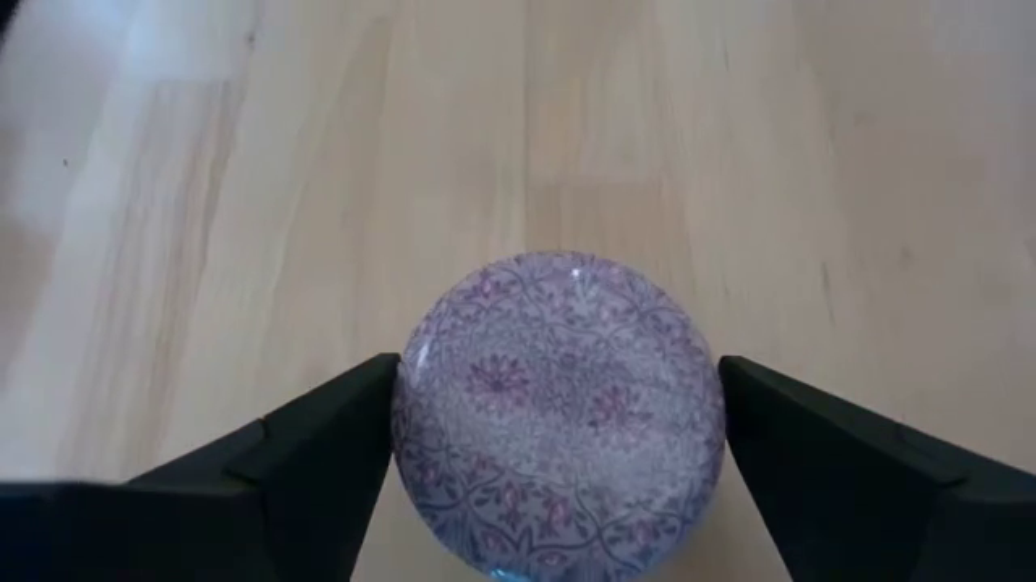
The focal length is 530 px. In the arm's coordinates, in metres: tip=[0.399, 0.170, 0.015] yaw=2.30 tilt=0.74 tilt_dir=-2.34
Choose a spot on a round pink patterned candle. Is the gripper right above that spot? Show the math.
Round pink patterned candle: at (559, 404)
Where the gripper would land: (566, 375)
Offset right in the picture ≈ -0.002 m
Offset up in the picture ≈ -0.009 m
Picture right, in the arm's axes = (cos(yaw), sin(yaw)) = (cos(2.30), sin(2.30)) = (-0.666, 0.746)
Picture up, in the arm's axes = (-sin(yaw), cos(yaw)) = (-0.746, -0.666)
Move = offset right × picture right + offset up × picture up = -0.002 × (-0.666, 0.746) + (-0.009) × (-0.746, -0.666) = (0.008, 0.005) m
New position = tip + move = (0.399, 0.170) + (0.008, 0.005) = (0.407, 0.175) m
Distance to move = √(0.008² + 0.005²) = 0.009 m
Lined up (within 0.02 m)? 0.009 < 0.02, so yes
